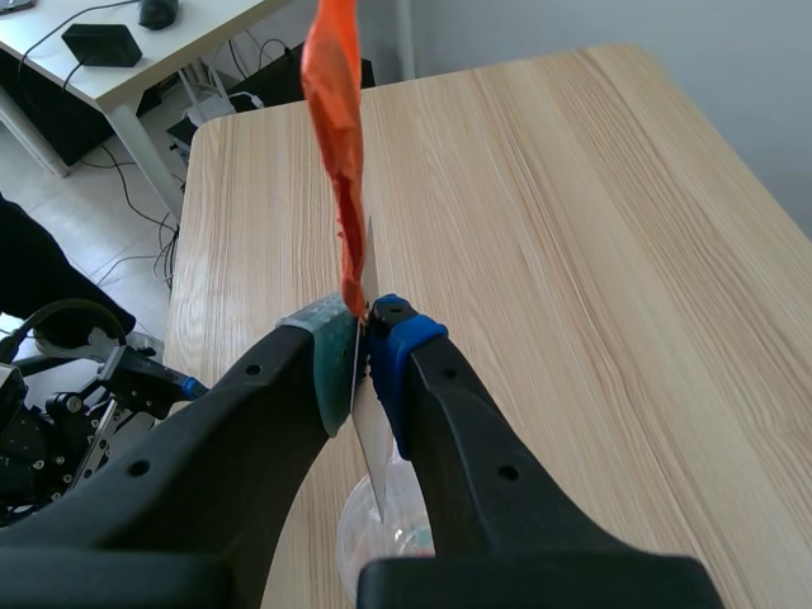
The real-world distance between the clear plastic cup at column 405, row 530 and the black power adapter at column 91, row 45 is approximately 80.2 centimetres.
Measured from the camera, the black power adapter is 71.8 centimetres away.
